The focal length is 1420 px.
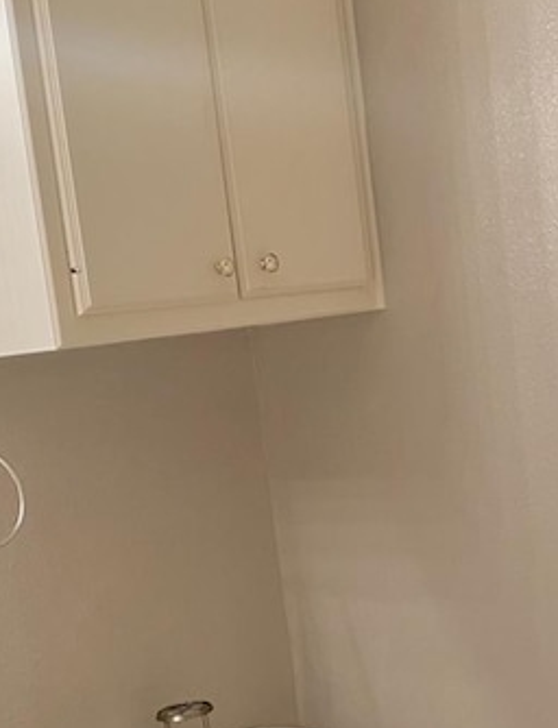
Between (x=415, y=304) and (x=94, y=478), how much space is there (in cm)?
66

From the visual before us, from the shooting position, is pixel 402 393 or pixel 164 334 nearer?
pixel 164 334

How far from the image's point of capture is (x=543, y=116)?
7.86 ft

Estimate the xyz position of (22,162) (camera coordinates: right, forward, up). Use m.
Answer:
(-0.36, 2.03, 0.28)

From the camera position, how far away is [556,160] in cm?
239

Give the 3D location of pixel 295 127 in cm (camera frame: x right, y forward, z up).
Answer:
(3, 247, 40)

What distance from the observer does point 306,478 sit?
276cm

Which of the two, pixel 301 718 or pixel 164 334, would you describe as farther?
pixel 301 718

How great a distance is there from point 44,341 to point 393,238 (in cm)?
80

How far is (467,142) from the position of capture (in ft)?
8.19

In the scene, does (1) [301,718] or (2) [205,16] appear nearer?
(2) [205,16]

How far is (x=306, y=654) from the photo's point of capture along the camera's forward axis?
280 centimetres

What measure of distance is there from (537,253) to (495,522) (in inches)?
18.7

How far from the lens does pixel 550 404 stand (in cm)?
243

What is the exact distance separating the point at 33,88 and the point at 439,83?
79cm

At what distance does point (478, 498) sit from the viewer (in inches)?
99.5

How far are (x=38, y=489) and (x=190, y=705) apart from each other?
472mm

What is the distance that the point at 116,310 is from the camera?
2.12 m

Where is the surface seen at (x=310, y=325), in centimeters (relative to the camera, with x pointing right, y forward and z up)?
(6, 273, 7)

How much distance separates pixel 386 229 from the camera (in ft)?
8.57

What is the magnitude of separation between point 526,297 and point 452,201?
0.73 feet
